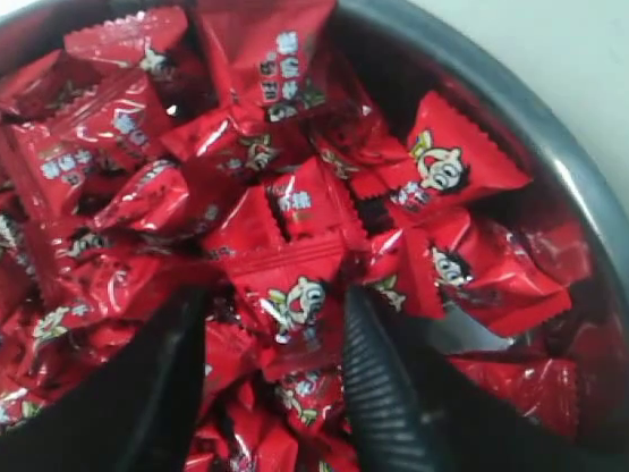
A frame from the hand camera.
Counting only the direction the gripper points, the red candy at (541,387) is ahead of the jaw tips by 1.4 cm.
The horizontal offset in the image from the tool tip to the red candy at (541,387) is 6.8 cm to the right.
The steel bowl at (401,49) is positioned to the gripper's right.
